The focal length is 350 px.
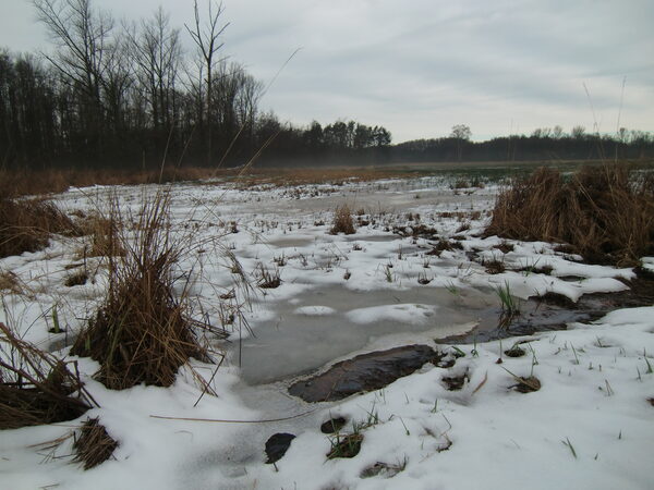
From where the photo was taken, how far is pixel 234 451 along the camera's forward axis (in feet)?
4.60

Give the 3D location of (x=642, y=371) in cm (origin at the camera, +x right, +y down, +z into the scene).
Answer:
(141, 57, 154)

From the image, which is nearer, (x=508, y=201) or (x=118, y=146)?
(x=508, y=201)

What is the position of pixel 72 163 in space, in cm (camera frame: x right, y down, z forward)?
(-2049, -654, 2778)

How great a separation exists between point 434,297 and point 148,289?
219 cm

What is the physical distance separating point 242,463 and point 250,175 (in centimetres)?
2227

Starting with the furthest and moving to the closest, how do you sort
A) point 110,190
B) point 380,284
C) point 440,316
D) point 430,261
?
1. point 430,261
2. point 380,284
3. point 440,316
4. point 110,190

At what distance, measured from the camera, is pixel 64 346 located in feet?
6.51

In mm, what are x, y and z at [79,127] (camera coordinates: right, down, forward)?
(-22966, -10852, 31953)

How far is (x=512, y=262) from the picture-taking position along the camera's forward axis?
12.4ft

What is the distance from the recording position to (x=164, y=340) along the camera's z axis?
174 centimetres

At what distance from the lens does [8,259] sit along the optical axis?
4047 mm

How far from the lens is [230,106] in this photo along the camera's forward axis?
38.0 meters

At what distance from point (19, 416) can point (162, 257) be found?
849 millimetres

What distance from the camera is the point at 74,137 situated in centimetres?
3134

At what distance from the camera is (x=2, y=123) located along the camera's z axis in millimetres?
30188

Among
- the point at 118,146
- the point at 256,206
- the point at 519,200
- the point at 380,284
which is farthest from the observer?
the point at 118,146

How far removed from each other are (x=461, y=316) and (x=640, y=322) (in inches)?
41.2

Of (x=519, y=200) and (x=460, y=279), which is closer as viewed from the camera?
(x=460, y=279)

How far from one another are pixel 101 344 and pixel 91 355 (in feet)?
0.28

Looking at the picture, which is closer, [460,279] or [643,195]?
[460,279]

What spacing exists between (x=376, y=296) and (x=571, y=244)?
274 cm

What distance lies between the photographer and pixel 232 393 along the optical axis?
5.78ft
